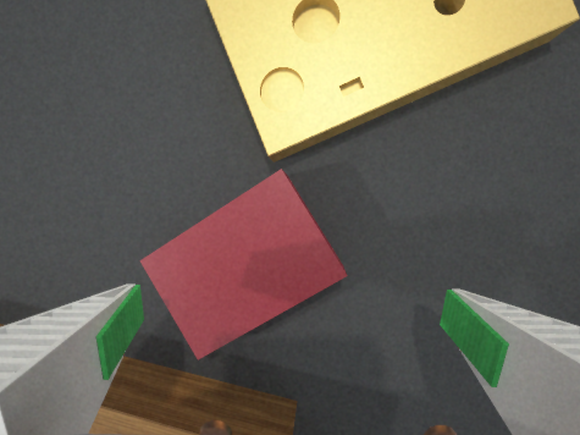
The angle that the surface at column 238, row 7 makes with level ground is 0°.
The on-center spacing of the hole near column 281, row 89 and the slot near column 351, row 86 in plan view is 1.1 in.
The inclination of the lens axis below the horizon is 85°.
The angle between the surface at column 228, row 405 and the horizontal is 90°.
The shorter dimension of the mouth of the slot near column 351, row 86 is 0.2 in.
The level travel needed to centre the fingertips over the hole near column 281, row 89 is 3.3 in.
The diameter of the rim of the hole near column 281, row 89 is 0.7 in.
